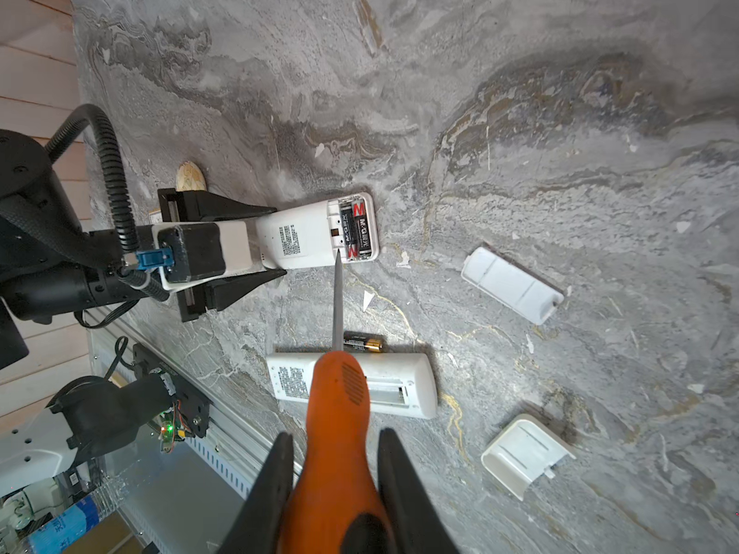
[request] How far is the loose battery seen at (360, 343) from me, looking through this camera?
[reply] The loose battery seen at (360, 343) sits about 11.1 in away.
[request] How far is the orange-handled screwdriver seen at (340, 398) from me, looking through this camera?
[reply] The orange-handled screwdriver seen at (340, 398) sits about 3.6 in away.
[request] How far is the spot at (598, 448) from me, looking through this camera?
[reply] The spot at (598, 448) sits about 9.0 in away.
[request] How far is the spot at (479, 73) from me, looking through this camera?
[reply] The spot at (479, 73) sits about 8.2 in away.
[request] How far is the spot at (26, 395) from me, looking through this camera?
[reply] The spot at (26, 395) sits about 21.2 in away.
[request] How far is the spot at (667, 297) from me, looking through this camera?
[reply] The spot at (667, 297) sits about 7.7 in away.
